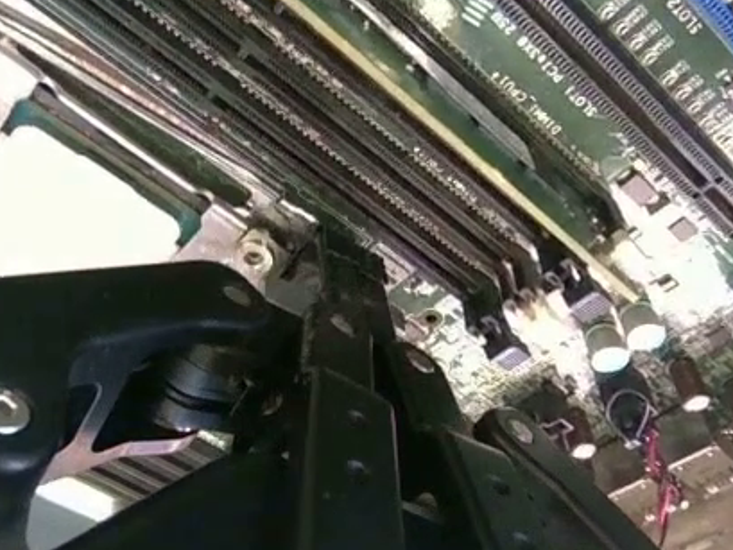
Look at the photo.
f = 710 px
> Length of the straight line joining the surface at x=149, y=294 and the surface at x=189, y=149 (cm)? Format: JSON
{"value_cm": 5.1}
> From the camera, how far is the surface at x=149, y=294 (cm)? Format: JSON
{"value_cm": 10.0}
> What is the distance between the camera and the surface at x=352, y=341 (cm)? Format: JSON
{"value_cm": 12.2}
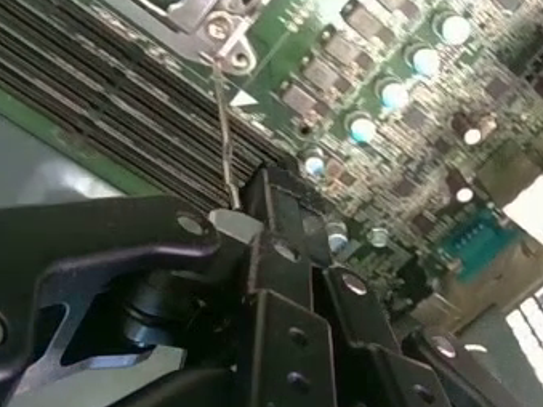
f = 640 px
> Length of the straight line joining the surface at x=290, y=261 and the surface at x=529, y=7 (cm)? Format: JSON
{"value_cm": 13.8}
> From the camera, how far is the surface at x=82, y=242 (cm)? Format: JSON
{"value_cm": 9.4}
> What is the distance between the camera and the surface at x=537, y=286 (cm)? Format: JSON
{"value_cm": 21.7}
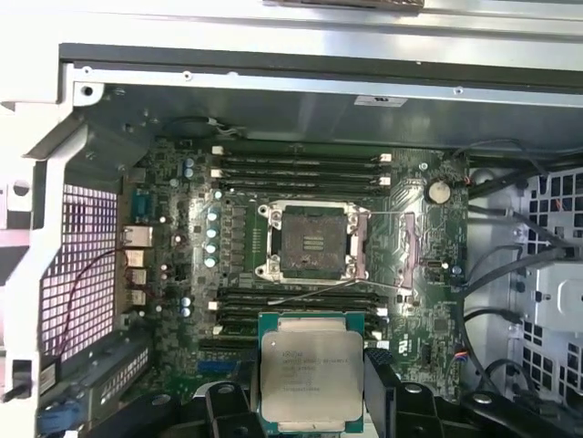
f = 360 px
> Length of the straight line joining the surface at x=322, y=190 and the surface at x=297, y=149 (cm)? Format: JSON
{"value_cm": 4.4}
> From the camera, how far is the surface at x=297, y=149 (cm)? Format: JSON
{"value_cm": 33.2}
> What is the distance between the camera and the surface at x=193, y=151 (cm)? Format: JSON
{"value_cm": 33.2}
